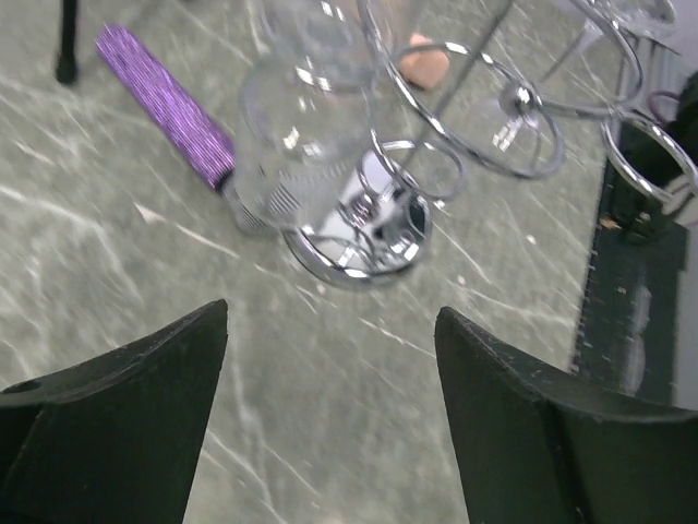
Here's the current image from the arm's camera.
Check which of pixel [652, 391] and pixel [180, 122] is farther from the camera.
Pixel [652, 391] is the farther one.
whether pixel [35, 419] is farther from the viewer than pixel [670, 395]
no
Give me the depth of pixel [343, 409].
That's 349mm.
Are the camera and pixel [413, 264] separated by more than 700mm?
no
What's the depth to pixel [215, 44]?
Maybe 452mm.
